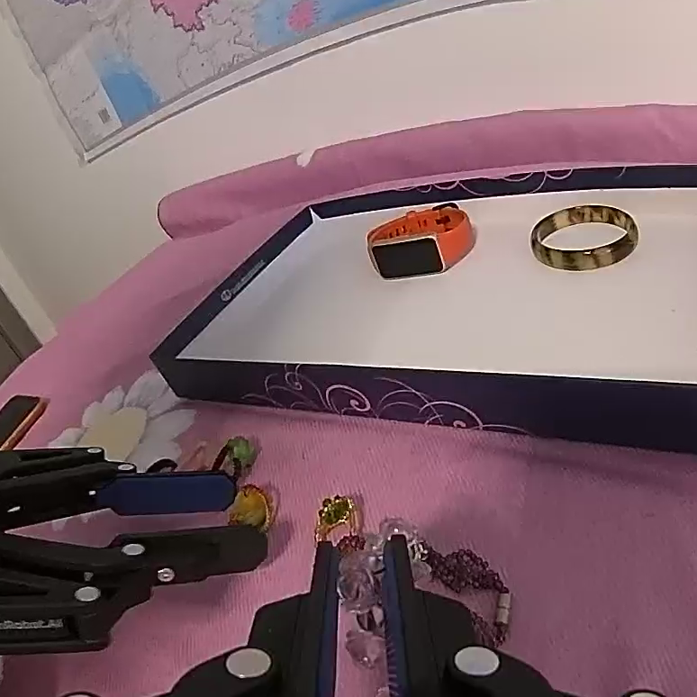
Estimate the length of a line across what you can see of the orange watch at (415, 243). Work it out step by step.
Physical size ~ 6.3 cm
Edges: (369, 252), (474, 232)
Size in pixels = sqrt((474 - 369)**2 + (252 - 232)**2) = 107 px
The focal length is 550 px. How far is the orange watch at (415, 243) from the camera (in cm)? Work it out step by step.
Distance = focal length * physical size / size in pixels = 550 * 6.3 / 107 = 32.4 cm
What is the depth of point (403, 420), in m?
0.231
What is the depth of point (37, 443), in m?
0.368
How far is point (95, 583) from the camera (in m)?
0.149
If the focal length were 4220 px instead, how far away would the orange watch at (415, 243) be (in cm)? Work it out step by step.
Distance = focal length * physical size / size in pixels = 4220 * 6.3 / 107 = 248.5 cm
